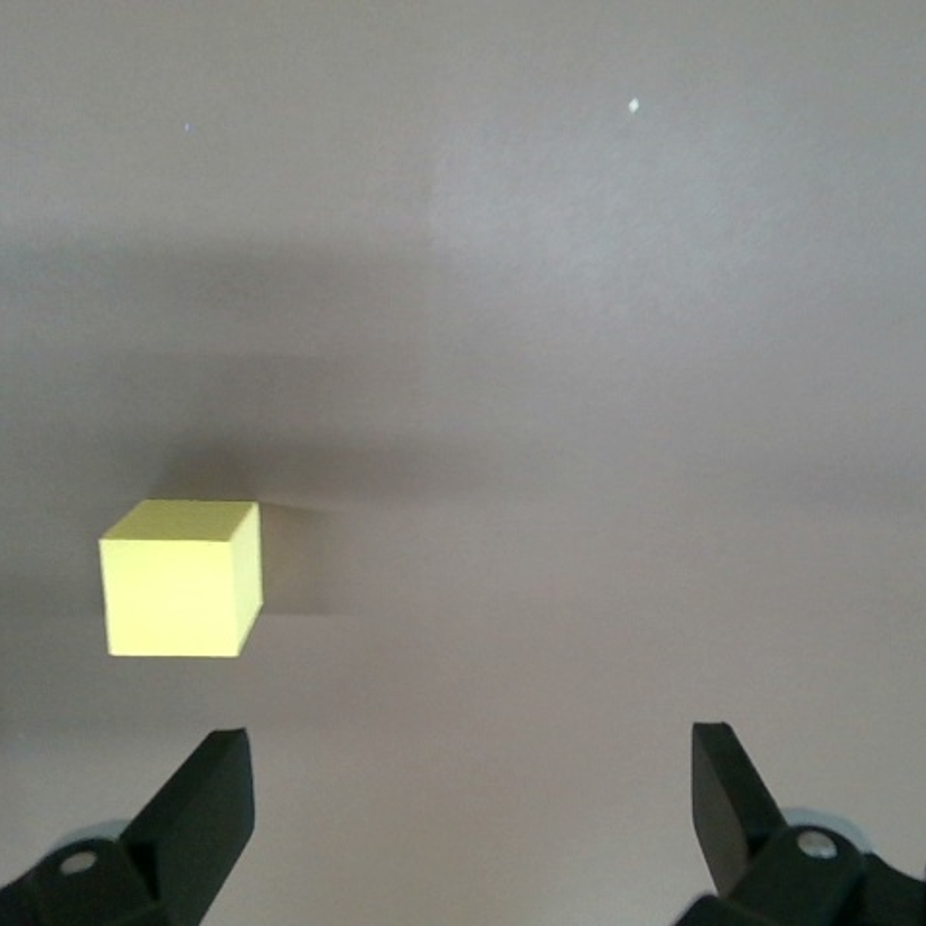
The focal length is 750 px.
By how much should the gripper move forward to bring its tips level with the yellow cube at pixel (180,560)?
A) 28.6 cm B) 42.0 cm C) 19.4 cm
C
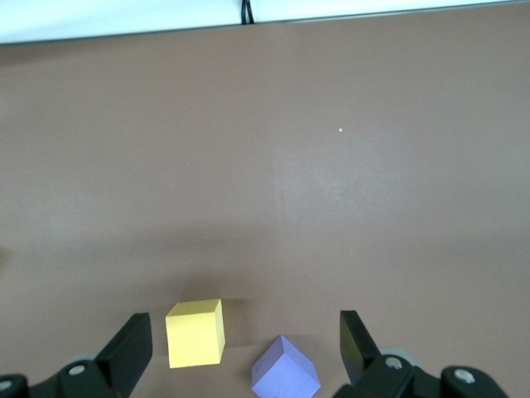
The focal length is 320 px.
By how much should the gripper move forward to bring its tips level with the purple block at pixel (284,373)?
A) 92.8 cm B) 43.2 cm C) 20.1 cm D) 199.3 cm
C
